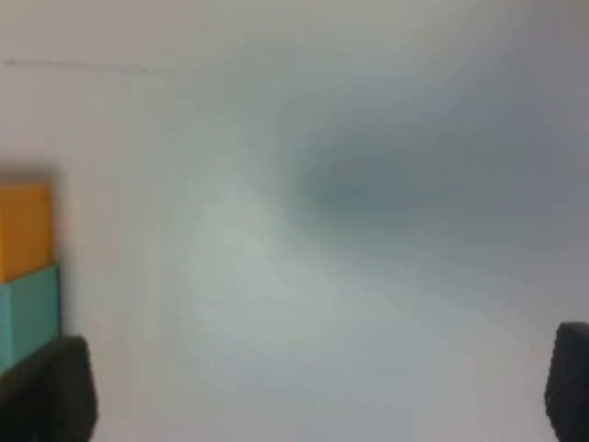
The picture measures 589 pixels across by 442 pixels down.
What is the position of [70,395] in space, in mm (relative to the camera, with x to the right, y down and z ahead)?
(-44, 33, 109)

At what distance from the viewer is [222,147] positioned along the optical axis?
26.4 cm

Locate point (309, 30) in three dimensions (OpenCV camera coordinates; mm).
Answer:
(6, -86, 254)

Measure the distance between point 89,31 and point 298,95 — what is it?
0.104m

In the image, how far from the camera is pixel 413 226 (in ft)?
0.842

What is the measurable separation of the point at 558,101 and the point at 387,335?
0.128 meters

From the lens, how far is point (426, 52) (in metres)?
0.249

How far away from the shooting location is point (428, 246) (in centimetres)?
25.6

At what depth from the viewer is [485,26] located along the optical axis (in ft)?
0.805

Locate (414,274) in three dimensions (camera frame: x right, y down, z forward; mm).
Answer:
(54, 24, 258)

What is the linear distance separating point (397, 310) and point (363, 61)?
11.5 centimetres

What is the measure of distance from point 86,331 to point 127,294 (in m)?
0.030

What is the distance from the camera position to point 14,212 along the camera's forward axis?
0.263 meters

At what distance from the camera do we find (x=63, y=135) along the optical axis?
27.5 centimetres

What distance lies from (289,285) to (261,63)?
10.4cm

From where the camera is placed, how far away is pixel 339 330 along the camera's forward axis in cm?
26.4

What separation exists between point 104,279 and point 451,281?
167 mm

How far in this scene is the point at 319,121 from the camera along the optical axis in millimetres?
257
